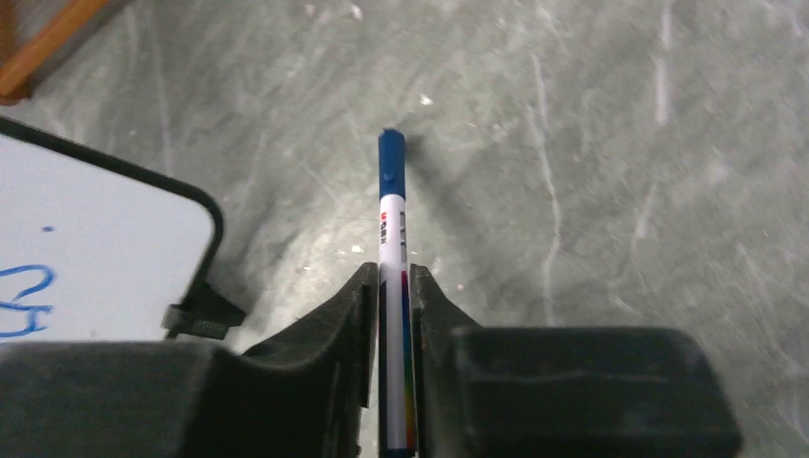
The camera sees the blue marker cap at (391, 138) at a depth of 7.3 in.
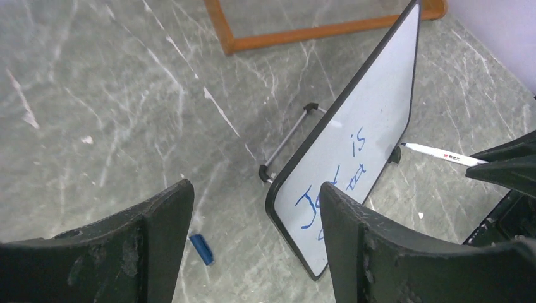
The camera sees the whiteboard at (341, 156) at a depth of 10.6 in.
